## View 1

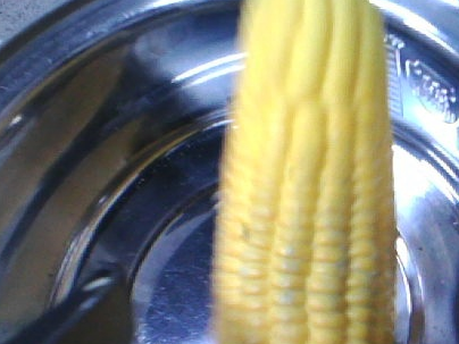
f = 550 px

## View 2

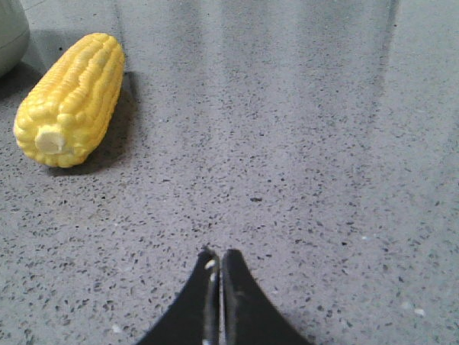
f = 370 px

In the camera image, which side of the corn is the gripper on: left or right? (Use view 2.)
Right

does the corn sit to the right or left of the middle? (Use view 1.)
Right

